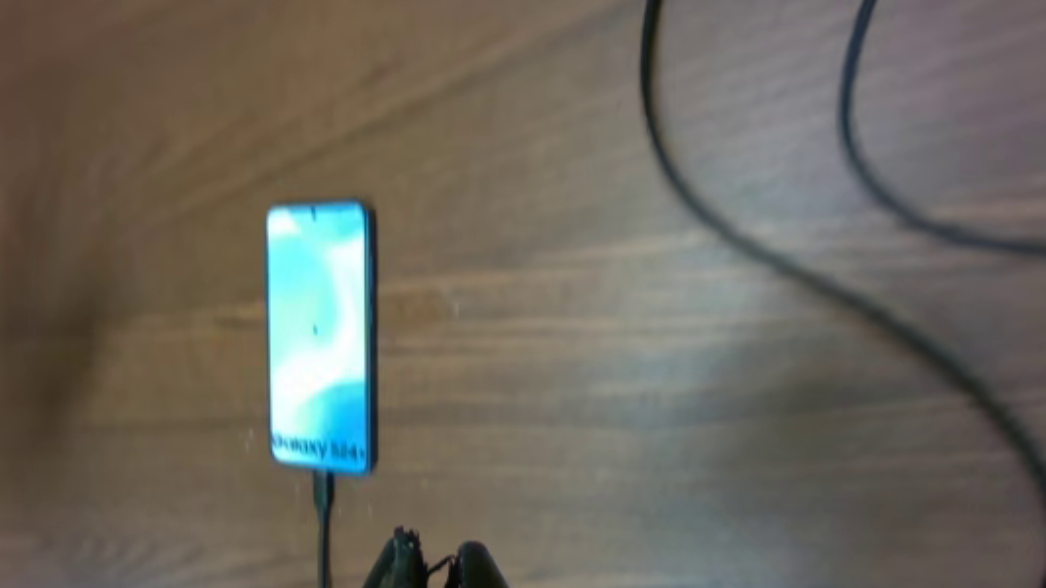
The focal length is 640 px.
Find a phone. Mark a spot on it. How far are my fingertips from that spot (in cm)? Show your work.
Where the fingertips would meet: pixel (451, 573), depth ≈ 9.5 cm
Phone: pixel (322, 238), depth ≈ 36.9 cm
Ahead = object depth − fingertip depth = 36.9 − 9.5 = 27.4 cm
Right of the fingertips ≈ -7.6 cm
Down from the fingertips ≈ -9.4 cm
Distance = √(ahead² + right² + down²) = √(27.4² + (-7.6)² + (-9.4)²) = 29.9 cm
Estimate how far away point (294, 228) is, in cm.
37.7
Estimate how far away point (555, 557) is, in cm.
33.1
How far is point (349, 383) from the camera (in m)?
0.37
